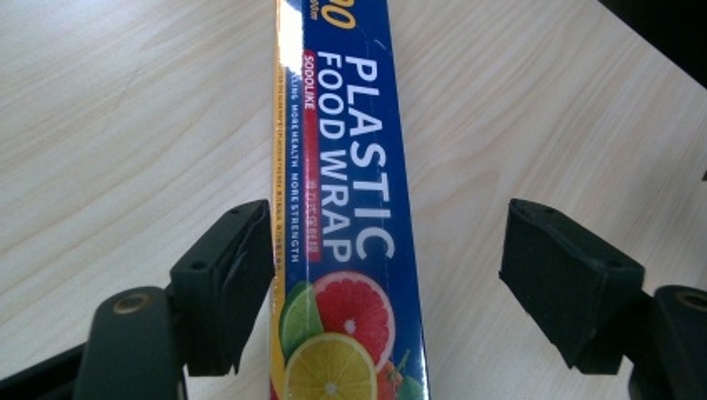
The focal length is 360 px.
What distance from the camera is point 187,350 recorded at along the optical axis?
6.9 centimetres

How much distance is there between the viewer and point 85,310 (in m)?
0.15

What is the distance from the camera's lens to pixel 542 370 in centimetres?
17.9

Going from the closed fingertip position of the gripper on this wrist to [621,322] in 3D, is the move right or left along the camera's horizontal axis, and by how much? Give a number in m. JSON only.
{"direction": "right", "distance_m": 0.040}

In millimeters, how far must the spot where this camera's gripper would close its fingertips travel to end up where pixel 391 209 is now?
19

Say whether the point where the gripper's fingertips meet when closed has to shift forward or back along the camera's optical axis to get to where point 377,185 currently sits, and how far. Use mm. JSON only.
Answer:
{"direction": "forward", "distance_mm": 20}

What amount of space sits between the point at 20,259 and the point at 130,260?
0.135 ft

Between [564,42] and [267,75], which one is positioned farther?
[564,42]

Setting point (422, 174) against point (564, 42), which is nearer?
point (422, 174)

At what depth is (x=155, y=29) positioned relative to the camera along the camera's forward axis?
7.63 inches

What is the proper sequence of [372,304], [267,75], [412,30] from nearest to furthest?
[372,304]
[267,75]
[412,30]

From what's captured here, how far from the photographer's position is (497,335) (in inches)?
7.08

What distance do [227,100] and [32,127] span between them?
0.285 feet

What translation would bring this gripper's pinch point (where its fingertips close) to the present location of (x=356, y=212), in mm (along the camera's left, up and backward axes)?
(9, 3, -15)

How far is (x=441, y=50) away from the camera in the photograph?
0.23 metres

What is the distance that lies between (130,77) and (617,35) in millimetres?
333

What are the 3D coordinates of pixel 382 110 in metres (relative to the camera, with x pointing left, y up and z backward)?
(-0.012, 0.036, -0.145)

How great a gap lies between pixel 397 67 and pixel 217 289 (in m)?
0.19

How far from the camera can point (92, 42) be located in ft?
0.60

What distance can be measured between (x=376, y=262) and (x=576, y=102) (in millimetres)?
204

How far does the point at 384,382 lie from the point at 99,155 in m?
0.16

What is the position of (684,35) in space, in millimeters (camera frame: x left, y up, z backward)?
(-267, 133, -291)

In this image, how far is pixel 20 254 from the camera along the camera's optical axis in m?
0.15

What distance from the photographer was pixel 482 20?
248 millimetres

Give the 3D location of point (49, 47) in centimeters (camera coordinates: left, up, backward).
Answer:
(15.1, 7.6, -17.8)

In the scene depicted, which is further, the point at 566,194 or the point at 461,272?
the point at 566,194

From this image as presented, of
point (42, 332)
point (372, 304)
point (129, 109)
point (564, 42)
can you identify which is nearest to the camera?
point (372, 304)
